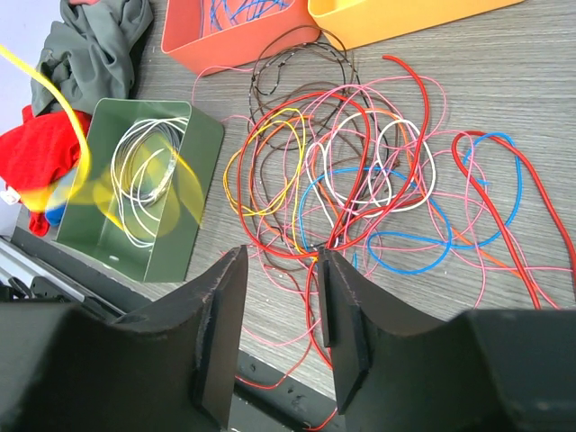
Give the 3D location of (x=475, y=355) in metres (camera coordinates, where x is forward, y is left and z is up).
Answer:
(0.035, -0.019, -0.014)

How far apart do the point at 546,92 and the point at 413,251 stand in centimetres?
15.7

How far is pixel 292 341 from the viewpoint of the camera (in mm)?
330

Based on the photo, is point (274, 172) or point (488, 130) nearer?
point (488, 130)

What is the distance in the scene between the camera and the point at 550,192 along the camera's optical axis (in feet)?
0.835

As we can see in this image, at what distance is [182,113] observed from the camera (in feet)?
1.394

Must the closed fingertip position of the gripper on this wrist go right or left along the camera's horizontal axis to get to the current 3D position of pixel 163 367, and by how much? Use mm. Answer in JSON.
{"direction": "left", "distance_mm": 17}

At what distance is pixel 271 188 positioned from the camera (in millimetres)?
373

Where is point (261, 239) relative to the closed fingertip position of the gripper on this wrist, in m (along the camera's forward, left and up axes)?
(0.217, 0.026, -0.007)

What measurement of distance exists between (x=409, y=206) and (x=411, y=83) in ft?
0.377

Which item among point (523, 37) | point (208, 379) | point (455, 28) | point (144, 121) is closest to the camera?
point (208, 379)

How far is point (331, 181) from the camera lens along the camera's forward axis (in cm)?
33.6

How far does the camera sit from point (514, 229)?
0.261 m

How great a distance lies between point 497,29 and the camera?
11.47 inches

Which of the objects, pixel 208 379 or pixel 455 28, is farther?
pixel 455 28

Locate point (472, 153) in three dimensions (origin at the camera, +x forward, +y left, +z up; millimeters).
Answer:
(279, -146, 50)

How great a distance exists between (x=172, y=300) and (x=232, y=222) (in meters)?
0.303

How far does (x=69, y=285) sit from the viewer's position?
1.692 ft

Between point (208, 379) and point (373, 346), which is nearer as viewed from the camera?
point (373, 346)

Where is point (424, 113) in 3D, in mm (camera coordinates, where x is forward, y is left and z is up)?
(309, -119, 90)

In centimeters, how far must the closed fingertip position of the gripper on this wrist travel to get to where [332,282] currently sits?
3.7

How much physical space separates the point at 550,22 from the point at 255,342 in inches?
14.72

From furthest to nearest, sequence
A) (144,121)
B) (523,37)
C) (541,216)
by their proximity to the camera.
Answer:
1. (144,121)
2. (523,37)
3. (541,216)

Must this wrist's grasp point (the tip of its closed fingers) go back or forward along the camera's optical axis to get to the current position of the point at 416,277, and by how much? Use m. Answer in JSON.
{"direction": "forward", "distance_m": 0.139}

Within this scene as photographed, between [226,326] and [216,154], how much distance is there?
333 millimetres

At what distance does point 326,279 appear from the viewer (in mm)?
133

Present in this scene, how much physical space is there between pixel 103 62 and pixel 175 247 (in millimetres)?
289
